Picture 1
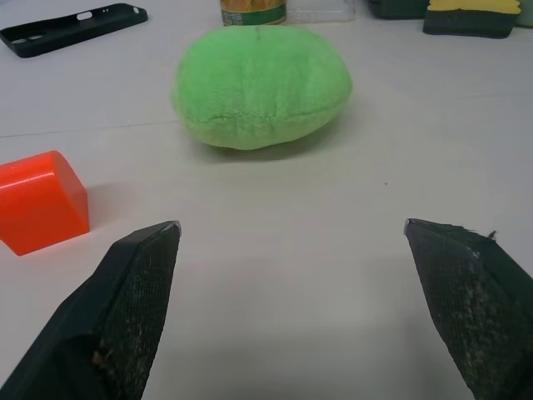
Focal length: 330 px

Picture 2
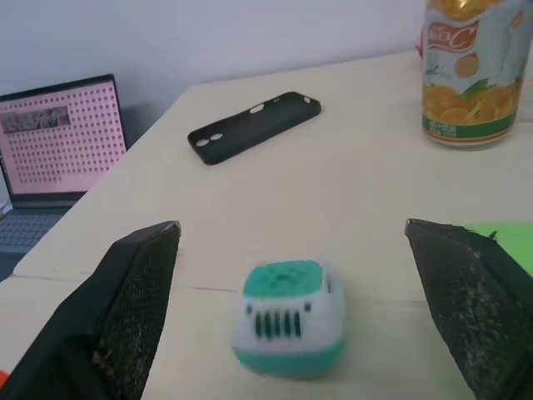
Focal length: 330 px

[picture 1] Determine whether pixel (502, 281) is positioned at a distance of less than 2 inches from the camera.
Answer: No
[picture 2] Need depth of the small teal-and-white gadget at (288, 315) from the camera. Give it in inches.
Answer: Roughly 5.7 inches
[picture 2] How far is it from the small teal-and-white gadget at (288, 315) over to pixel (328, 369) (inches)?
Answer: Roughly 1.2 inches
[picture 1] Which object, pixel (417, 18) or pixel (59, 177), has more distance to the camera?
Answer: Pixel (417, 18)
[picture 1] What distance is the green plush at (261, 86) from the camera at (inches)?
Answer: Roughly 5.9 inches
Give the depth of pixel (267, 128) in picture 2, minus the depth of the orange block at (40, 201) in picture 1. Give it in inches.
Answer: 8.8 inches
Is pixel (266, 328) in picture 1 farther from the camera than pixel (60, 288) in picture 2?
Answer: No
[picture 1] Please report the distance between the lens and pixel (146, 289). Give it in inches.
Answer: Roughly 2.9 inches
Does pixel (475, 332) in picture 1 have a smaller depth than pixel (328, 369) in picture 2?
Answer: Yes
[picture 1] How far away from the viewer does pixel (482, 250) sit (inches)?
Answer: Roughly 2.8 inches
